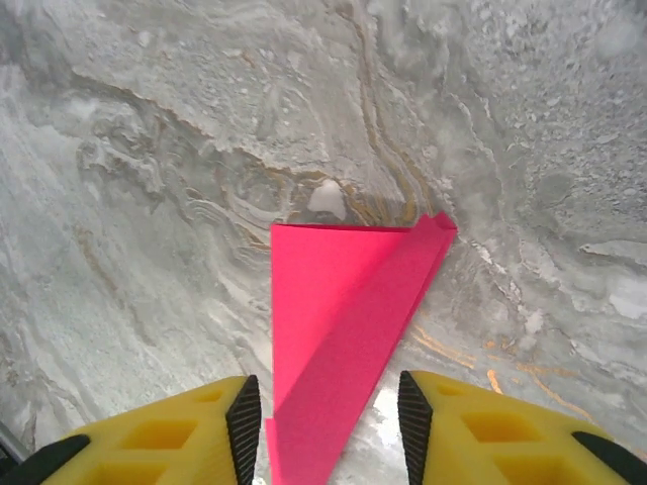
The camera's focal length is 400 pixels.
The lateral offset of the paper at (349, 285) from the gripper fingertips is 1.1 cm to the right.
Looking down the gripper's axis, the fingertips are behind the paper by 8.9 cm.
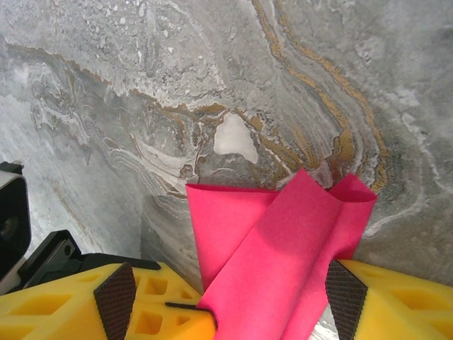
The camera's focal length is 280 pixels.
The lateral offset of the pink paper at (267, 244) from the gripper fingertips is 1.3 cm to the right.
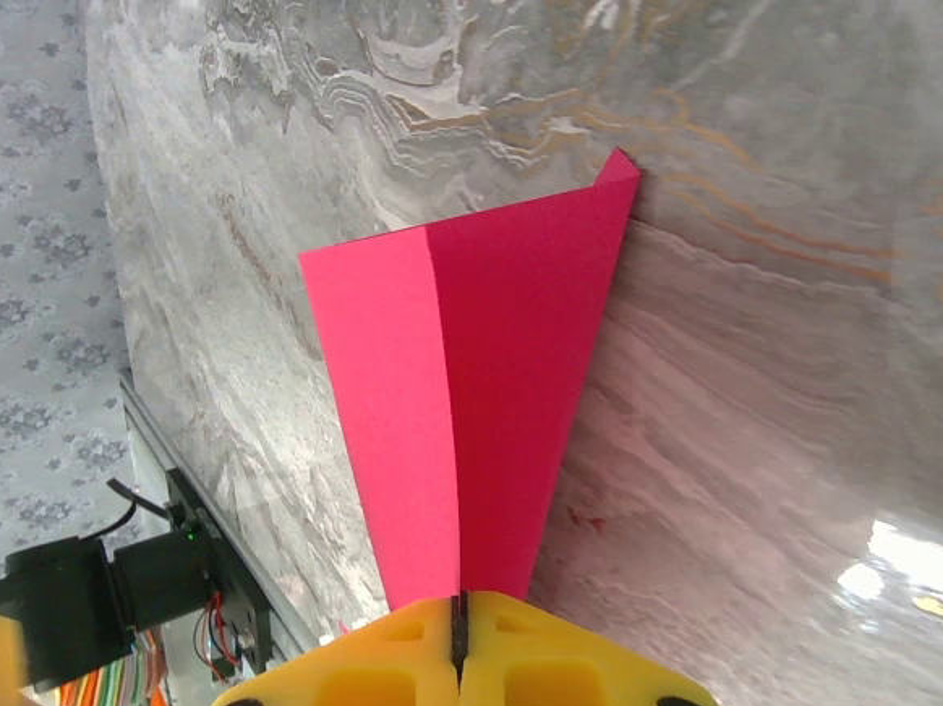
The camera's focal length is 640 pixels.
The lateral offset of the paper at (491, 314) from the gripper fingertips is 0.6 cm to the right.
